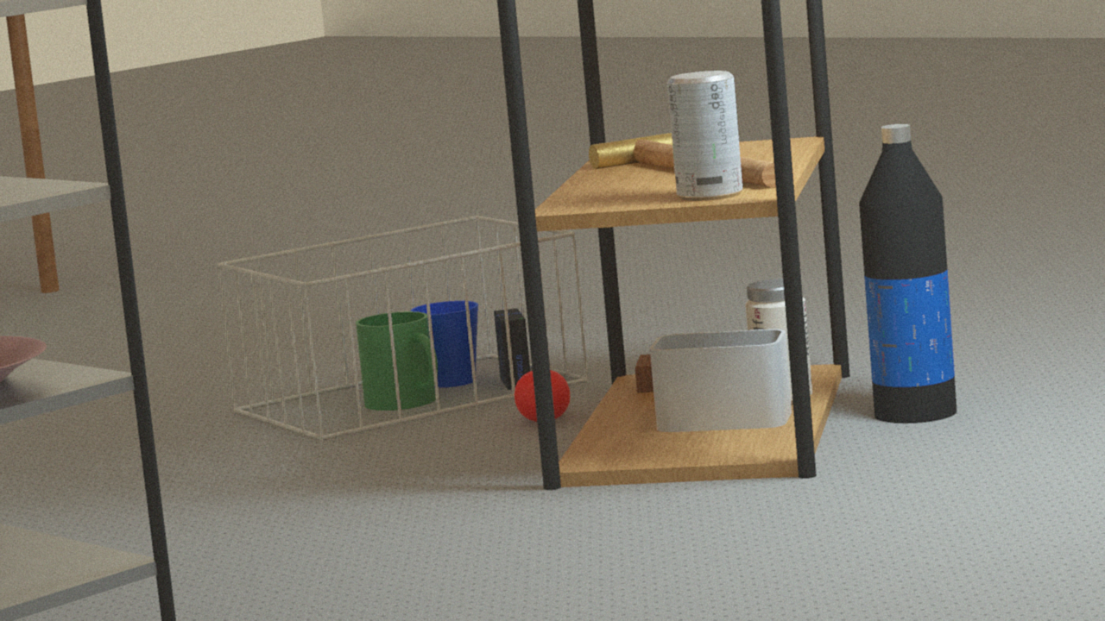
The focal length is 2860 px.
> Depth to the bottle near <906, 287>, please. Use centimeters. Round it. Write numbers in words.
Two hundred ninety-nine centimetres.
> Depth to the box near <515, 344>, please. Use centimeters. Round it. Write numbers in words.
Three hundred thirty-six centimetres.
> Depth to the can near <704, 135>, please. Use centimeters. Round it. Write numbers in words.
Two hundred eighty-two centimetres.
> Depth to the cup near <452, 341>, please. Use centimeters. Round it. Write numbers in words.
Three hundred forty centimetres.
> Depth to the spot at <75, 235>, please. Use centimeters. Round it. Write numbers in words.
Four hundred ninety-three centimetres.
> Depth to the spot at <699, 455>, please. Use centimeters. Round it. Write numbers in words.
Two hundred ninety centimetres.
> In terms of depth, which comes first from the camera: the spot at <342, 201> or the spot at <730, 392>?
The spot at <730, 392>.
